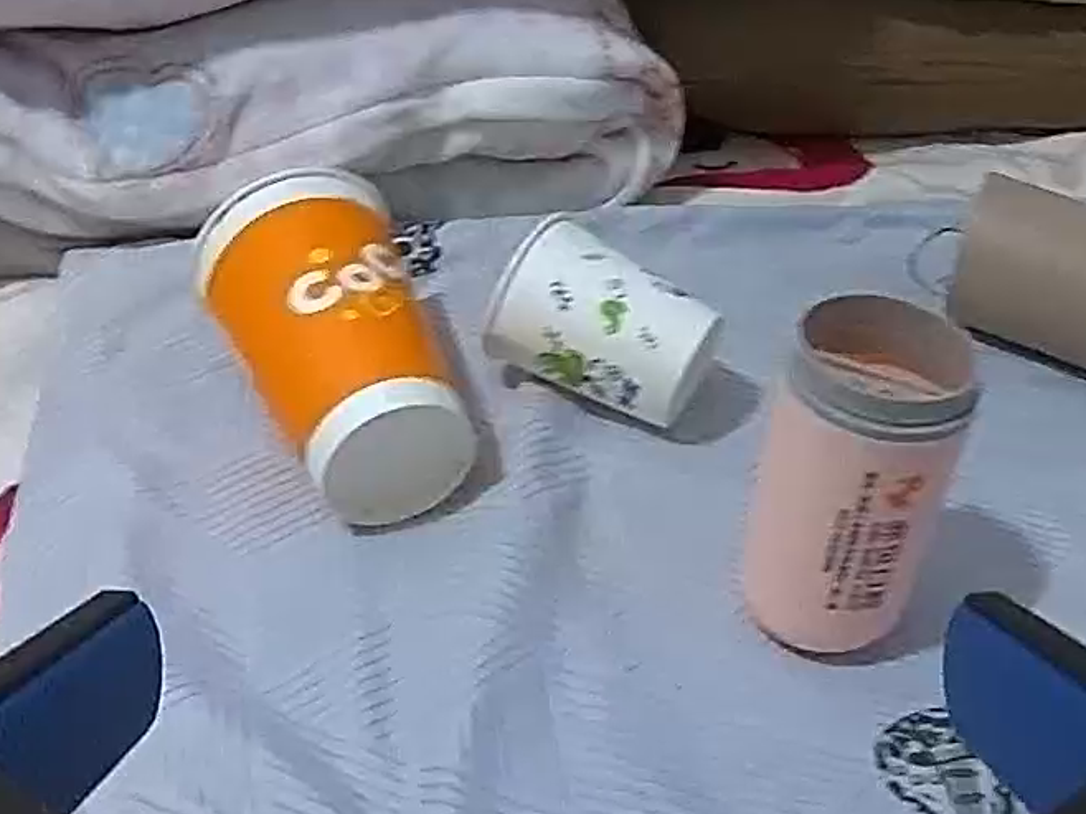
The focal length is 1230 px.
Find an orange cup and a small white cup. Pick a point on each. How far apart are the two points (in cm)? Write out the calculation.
Orange cup: pixel (297, 269), depth ≈ 45.4 cm
Small white cup: pixel (601, 329), depth ≈ 47.1 cm
Offset across the image ≈ 11.6 cm
Depth offset = 47.1 − 45.4 = 1.7 cm
Distance = √(offset across the image² + depth offset²) = √(11.6² + 1.7²) = 11.7 cm
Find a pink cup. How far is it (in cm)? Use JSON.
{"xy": [867, 425], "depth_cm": 33.7}
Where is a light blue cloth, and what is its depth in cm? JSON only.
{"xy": [519, 709], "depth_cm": 36.6}
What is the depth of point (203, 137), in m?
0.554
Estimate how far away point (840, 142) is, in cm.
79.4
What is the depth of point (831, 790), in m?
0.348
